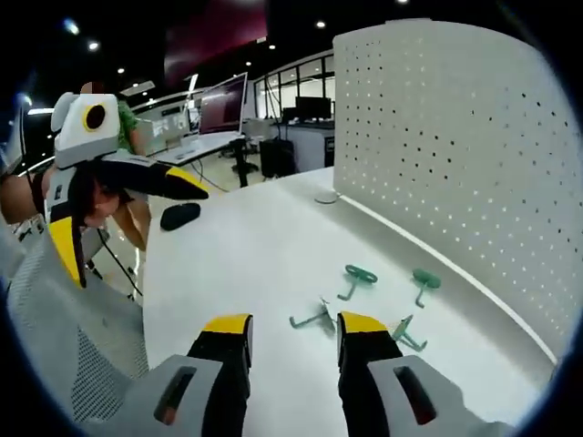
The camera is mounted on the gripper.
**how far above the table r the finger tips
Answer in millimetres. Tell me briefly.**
The drop is 75 mm.

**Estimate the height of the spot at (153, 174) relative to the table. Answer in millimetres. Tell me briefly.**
It's 158 mm up.

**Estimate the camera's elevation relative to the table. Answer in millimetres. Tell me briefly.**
The camera is at 192 mm.

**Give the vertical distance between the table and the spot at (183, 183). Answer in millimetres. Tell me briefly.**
It's 143 mm up.

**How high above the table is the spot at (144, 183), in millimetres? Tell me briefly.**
It's 152 mm up.

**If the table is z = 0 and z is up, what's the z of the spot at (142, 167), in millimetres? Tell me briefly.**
Its height is 167 mm.

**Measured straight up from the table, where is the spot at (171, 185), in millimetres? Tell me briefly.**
Its height is 143 mm.

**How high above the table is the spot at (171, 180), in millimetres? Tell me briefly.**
It's 147 mm up.

